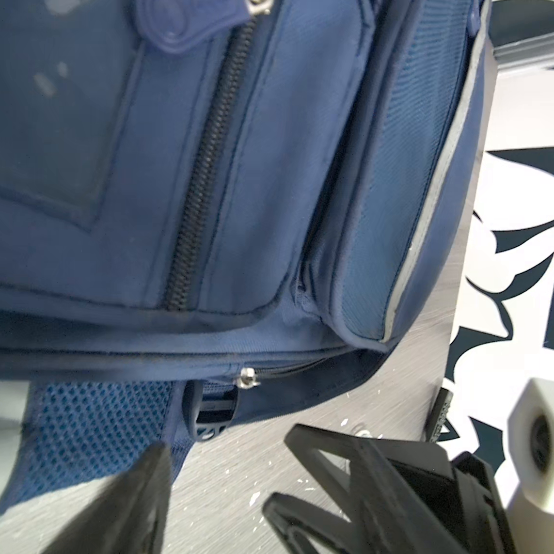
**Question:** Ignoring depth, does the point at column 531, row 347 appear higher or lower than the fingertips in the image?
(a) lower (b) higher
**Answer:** b

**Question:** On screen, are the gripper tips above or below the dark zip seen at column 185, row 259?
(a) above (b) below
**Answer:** b

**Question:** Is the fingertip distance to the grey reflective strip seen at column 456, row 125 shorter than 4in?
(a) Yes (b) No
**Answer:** b

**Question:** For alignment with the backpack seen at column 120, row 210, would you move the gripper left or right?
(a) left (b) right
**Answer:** a

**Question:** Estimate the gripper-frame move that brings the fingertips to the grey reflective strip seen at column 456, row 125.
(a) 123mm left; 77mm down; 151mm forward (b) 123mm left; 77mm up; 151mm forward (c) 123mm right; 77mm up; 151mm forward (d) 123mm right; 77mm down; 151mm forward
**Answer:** c

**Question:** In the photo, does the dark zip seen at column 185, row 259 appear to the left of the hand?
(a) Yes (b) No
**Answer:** a

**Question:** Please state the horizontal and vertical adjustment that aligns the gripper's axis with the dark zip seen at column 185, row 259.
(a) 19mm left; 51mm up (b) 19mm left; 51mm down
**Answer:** a

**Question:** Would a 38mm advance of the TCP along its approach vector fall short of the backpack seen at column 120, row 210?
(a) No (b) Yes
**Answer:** a

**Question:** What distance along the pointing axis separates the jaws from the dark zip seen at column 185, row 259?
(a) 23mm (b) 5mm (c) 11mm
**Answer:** a

